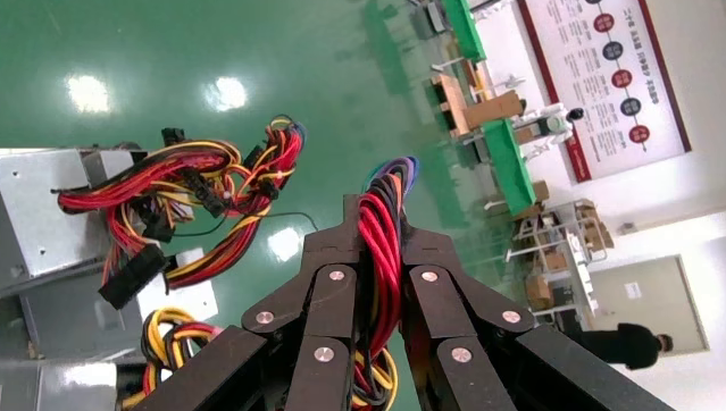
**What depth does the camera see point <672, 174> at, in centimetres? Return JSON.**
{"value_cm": 685}

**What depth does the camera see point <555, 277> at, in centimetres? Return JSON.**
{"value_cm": 674}

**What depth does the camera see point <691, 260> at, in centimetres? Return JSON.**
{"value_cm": 695}

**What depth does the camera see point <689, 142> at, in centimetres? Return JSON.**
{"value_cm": 671}

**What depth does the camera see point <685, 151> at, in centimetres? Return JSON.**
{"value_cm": 675}

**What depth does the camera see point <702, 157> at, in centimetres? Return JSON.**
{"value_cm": 671}

